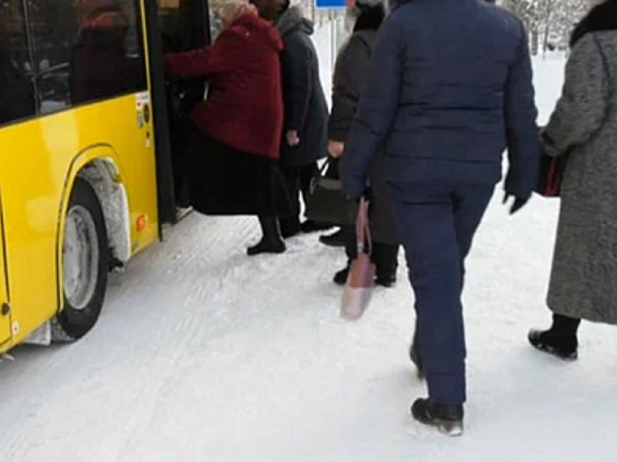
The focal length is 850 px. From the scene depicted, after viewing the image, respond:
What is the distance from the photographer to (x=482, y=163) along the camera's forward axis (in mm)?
3338

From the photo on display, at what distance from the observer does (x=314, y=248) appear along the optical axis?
21.1ft

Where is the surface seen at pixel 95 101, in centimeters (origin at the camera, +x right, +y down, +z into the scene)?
(-118, -72, 458)

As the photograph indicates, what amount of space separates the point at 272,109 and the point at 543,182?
89.0 inches

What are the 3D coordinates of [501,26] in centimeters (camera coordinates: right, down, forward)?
(72, -78, 329)

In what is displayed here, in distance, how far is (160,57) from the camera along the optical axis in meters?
5.42

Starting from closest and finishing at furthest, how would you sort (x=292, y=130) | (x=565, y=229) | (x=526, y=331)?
(x=565, y=229) < (x=526, y=331) < (x=292, y=130)

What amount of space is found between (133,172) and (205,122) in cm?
82

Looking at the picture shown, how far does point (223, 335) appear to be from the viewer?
4701 mm

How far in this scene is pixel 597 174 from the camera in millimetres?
3794

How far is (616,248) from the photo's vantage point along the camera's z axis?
3808mm

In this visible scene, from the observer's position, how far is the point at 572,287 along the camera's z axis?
13.0 ft

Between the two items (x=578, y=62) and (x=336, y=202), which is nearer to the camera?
(x=578, y=62)

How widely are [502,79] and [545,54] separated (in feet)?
116

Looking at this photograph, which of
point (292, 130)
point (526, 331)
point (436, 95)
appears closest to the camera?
point (436, 95)

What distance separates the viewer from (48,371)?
4.25 metres

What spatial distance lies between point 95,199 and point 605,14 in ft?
9.17

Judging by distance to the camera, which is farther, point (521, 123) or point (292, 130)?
point (292, 130)

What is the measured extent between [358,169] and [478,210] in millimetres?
512

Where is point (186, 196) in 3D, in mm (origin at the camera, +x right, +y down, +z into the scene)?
(-889, -254, 6124)

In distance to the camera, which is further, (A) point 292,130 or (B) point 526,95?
(A) point 292,130

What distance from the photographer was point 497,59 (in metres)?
3.28

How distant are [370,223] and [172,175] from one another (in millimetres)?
2214
